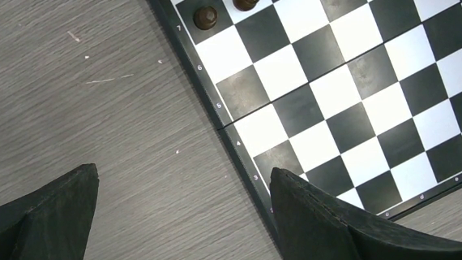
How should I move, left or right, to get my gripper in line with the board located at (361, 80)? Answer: right
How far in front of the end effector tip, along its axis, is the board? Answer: 12 cm
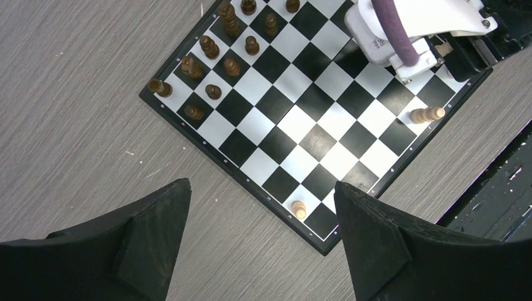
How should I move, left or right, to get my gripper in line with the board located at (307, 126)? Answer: right
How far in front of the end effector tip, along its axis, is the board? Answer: 13 cm
